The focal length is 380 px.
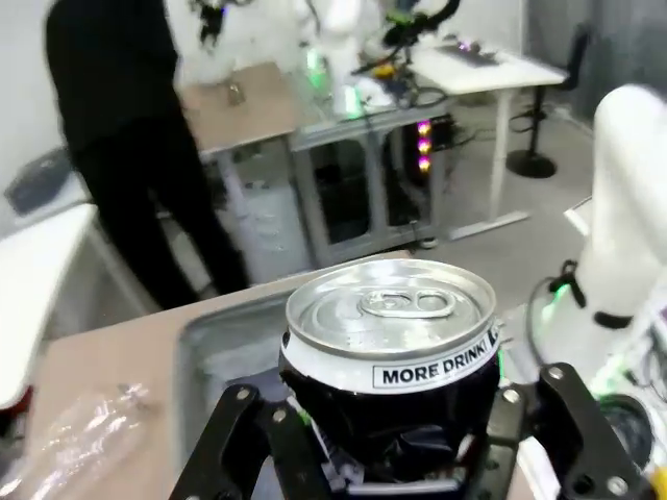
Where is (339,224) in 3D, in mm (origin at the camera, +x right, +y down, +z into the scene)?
(24, -138, 1649)

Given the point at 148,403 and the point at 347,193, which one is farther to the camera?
the point at 347,193

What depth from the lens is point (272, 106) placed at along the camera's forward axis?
1390mm

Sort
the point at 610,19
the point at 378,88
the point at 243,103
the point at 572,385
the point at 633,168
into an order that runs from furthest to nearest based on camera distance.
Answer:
the point at 610,19 > the point at 243,103 > the point at 378,88 > the point at 633,168 > the point at 572,385

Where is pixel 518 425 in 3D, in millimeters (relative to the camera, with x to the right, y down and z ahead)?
(47, 43, 82)

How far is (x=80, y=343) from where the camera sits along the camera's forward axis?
0.48 metres

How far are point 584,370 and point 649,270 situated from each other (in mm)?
184

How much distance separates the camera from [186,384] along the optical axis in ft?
1.10

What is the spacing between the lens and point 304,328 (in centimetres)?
10.3

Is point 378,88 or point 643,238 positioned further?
point 378,88

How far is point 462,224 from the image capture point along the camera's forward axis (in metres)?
1.76

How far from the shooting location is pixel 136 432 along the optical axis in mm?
363

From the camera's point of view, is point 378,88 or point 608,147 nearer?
point 608,147

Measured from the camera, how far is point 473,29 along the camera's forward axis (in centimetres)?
236.0

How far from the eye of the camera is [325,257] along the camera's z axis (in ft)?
5.35

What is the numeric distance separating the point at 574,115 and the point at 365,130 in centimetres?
228.4

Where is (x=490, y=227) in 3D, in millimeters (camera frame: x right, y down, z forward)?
(755, -137, 1715)

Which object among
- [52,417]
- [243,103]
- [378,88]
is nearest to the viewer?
[52,417]

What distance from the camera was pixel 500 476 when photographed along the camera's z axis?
0.07 m

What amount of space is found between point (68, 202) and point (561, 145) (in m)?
2.81

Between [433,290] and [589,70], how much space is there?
10.204 ft

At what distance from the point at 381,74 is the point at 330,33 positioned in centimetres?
37.5

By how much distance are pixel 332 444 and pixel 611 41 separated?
3057 millimetres
